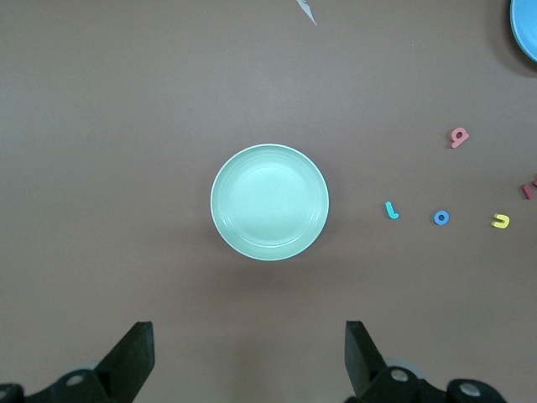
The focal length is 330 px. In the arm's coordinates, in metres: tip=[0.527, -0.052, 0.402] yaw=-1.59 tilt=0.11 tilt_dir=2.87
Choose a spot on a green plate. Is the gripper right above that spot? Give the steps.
Green plate: at (269, 195)
Spot straight below the gripper: (271, 195)
Gap right in the picture ≈ -0.004 m
Gap up in the picture ≈ 0.001 m
Picture right, in the arm's axes = (cos(yaw), sin(yaw)) = (cos(-1.59), sin(-1.59)) = (-0.019, -1.000)
Picture up, in the arm's axes = (-sin(yaw), cos(yaw)) = (1.000, -0.019)
Move = gap right * picture right + gap up * picture up = -0.004 * (-0.019, -1.000) + 0.001 * (1.000, -0.019) = (0.001, 0.004) m
Target = tip + move = (0.527, -0.052) + (0.001, 0.004) = (0.528, -0.048) m
Distance to move = sqrt(0.001^2 + 0.004^2) = 0.004 m
Lined up (within 0.02 m)? 0.004 < 0.02, so yes
